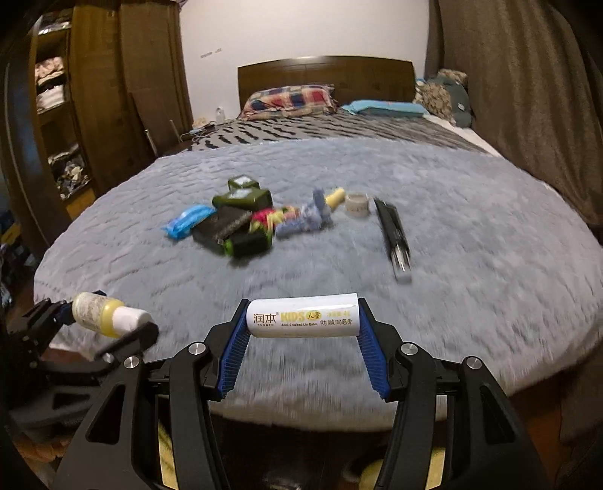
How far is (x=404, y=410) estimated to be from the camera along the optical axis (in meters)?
0.046

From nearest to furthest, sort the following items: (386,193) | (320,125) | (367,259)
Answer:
(367,259)
(386,193)
(320,125)

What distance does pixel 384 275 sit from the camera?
22.1 cm

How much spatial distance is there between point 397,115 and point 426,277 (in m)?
1.468

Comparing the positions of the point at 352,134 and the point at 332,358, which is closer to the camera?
the point at 332,358

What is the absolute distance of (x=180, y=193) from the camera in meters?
0.457

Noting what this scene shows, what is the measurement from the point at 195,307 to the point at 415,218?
296mm

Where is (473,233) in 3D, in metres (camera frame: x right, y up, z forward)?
(0.240, 0.021, 0.257)

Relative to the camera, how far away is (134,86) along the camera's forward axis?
40.53 inches

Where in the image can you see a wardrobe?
(94,94)

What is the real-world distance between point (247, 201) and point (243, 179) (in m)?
0.109

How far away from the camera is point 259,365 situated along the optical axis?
182mm

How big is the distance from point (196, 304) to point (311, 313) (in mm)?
168

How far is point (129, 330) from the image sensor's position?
0.119 meters

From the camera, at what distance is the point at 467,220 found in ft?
0.919

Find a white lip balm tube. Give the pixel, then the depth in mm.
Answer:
[303, 316], 100 mm

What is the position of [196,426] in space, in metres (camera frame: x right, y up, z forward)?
(-0.025, -0.043, 0.040)

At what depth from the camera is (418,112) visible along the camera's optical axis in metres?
1.237

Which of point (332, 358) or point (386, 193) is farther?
point (386, 193)
